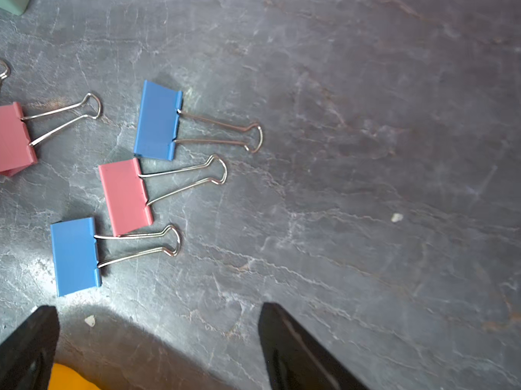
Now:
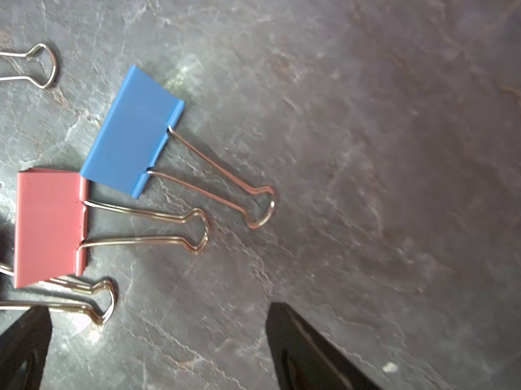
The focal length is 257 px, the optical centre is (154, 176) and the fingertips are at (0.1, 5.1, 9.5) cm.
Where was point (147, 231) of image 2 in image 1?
[185, 182]
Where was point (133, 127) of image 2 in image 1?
[155, 117]
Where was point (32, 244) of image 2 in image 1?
[118, 211]
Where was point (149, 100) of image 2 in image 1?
[160, 98]
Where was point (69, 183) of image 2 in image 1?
[129, 165]
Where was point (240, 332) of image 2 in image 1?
[273, 230]
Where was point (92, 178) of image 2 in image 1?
[141, 156]
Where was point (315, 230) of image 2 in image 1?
[298, 139]
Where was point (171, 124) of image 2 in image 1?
[178, 108]
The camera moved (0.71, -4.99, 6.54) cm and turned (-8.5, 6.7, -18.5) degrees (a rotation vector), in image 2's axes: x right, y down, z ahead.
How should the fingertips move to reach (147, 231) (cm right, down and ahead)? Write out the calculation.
In image 1: (185, 182)
Lens distortion: small
Corrected for the turn = (185, 182) rotated by (8.5, -6.7, 18.5) degrees = (158, 149)
Parallax in y = 149 - 231 = -82 px
Pixels from centre = 149 - 176 = -27 px
Depth = (focal length · move down - pixels from centre · move ahead) / parallax = (257 · (-4.99) - (-27) · 6.54) / (-82) = (-1282.43 - (-176.58)) / (-82) = -1105.85 / (-82) = 13.5 cm
Right of the camera ≈ -0.4 cm
Down from the camera ≈ 2.7 cm
From the fingertips = (right, down, depth) - fingertips = (-0.4, 2.7, 13.5) - (0.1, 5.1, 9.5) = (-0.5, -2.4, 4.0) cm
Would closing now pinch that exact spot? no
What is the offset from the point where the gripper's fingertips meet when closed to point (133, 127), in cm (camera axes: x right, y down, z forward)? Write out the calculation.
In image 1: (155, 117)
Lens distortion: small
Corrected for the turn = (155, 117) rotated by (8.5, -6.7, 18.5) degrees = (151, 74)
Parallax in y = 74 - 127 = -53 px
Pixels from centre = 74 - 176 = -102 px
Depth = (focal length · move down - pixels from centre · move ahead) / parallax = (257 · (-4.99) - (-102) · 6.54) / (-53) = (-1282.43 - (-667.08)) / (-53) = -615.35 / (-53) = 11.6 cm
Right of the camera = (x - centre x) · depth / focal length = (133 - 154) · 11.6 / 257 = -0.9 cm
Down from the camera = (y - centre y) · depth / focal length = (127 - 176) · 11.6 / 257 = -2.2 cm
From the fingertips = (right, down, depth) - fingertips = (-0.9, -2.2, 11.6) - (0.1, 5.1, 9.5) = (-1.0, -7.3, 2.1) cm
Would closing now pinch that exact spot? no
